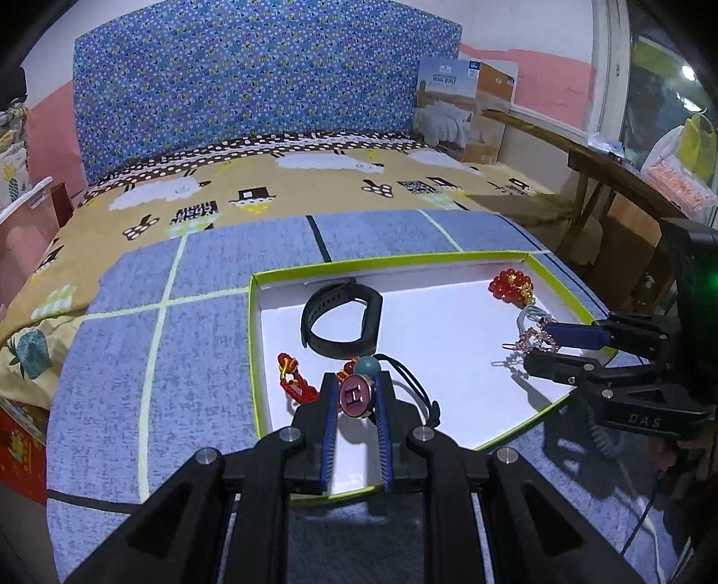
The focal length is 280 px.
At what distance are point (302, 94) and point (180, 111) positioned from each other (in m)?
0.555

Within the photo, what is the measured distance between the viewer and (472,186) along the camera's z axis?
2.522 ft

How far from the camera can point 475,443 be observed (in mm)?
140

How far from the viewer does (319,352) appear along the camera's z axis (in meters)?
0.179

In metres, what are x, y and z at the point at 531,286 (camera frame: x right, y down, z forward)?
(0.175, -0.022, 0.234)

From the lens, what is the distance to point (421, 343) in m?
0.195

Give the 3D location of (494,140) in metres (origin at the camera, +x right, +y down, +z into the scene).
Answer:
(0.692, -0.832, 1.055)

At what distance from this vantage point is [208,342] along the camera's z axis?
0.589 feet

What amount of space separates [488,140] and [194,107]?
1.347 metres

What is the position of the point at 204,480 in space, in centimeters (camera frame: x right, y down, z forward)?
(-3.7, 4.2, 5.1)

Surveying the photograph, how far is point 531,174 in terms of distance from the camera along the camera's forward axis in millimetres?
1044

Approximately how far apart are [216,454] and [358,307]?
0.166m

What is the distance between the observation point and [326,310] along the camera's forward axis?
20.8 centimetres

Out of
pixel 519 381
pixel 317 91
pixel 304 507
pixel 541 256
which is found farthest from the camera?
pixel 317 91

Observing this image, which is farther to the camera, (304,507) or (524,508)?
(304,507)

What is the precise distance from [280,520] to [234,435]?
10.8 centimetres

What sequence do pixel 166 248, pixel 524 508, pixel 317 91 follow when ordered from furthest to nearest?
1. pixel 317 91
2. pixel 166 248
3. pixel 524 508

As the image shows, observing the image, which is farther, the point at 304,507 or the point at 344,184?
the point at 344,184

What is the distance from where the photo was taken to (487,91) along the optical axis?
0.827 metres

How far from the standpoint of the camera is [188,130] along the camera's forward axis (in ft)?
2.765

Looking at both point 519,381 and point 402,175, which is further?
point 402,175

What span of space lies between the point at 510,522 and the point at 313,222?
0.325 meters

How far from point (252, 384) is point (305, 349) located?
0.202 feet
